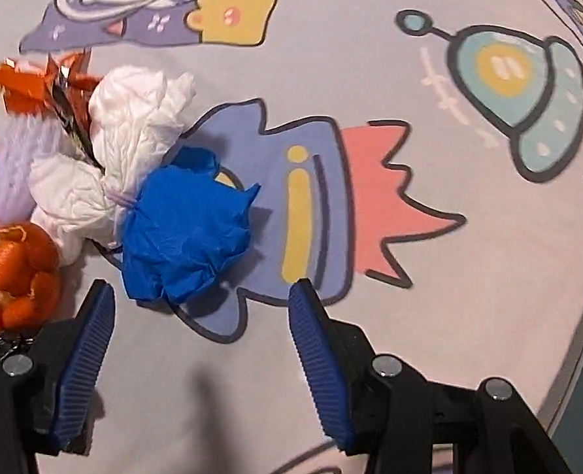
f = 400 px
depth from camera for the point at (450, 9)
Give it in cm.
27.1 cm.
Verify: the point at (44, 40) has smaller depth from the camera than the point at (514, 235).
No.
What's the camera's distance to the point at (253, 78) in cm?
25.2 cm.
